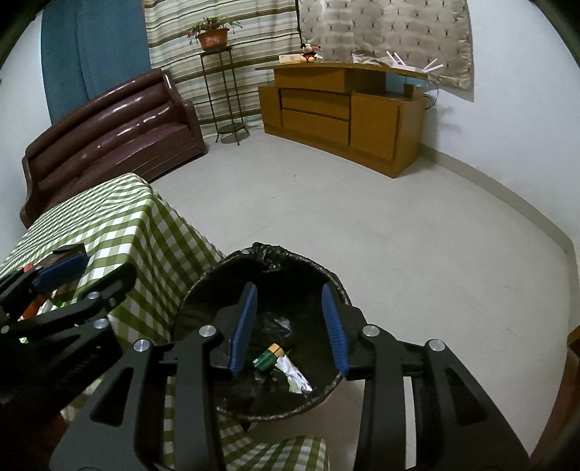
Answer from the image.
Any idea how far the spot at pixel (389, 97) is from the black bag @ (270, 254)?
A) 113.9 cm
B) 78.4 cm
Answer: A) 113.9 cm
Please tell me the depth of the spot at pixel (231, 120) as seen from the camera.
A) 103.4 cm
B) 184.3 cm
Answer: B) 184.3 cm
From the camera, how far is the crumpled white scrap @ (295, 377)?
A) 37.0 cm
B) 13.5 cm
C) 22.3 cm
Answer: C) 22.3 cm
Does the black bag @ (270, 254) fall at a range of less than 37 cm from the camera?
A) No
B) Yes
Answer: B) Yes
